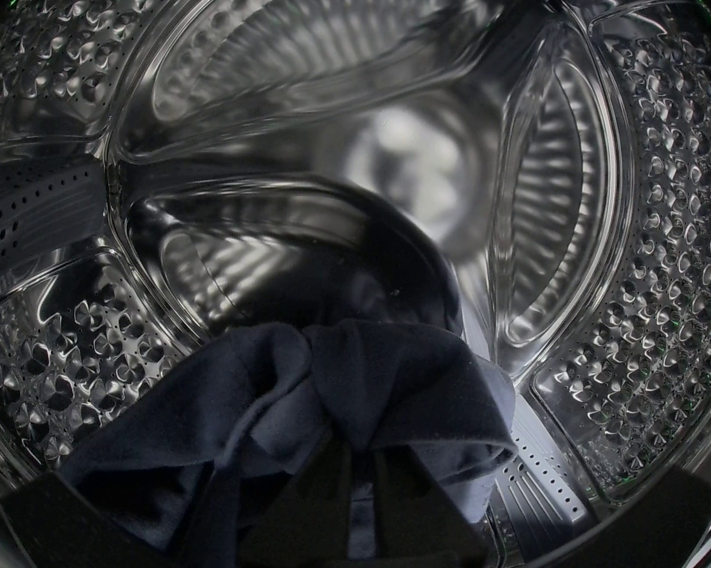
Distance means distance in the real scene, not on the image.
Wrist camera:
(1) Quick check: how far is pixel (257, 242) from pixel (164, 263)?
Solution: ~98 millimetres
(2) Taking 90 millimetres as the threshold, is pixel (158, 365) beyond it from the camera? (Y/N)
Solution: Y
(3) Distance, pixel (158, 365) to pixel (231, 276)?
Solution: ~105 millimetres
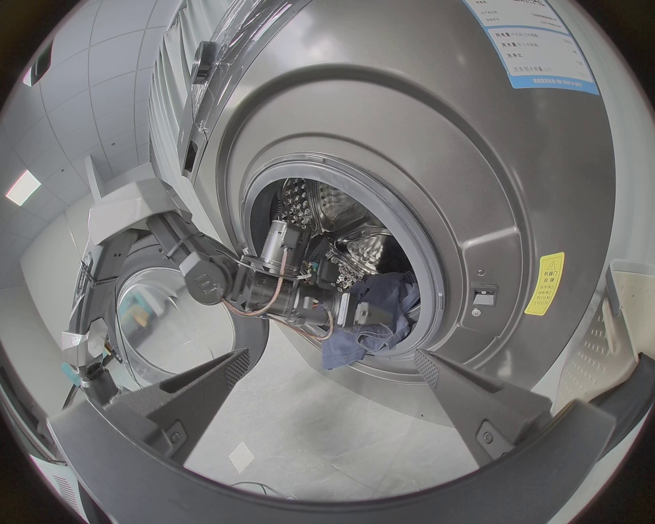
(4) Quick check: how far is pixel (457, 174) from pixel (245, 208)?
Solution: ~260 millimetres
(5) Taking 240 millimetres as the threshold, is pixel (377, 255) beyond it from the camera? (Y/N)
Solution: Y
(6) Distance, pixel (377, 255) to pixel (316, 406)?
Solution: ~536 millimetres
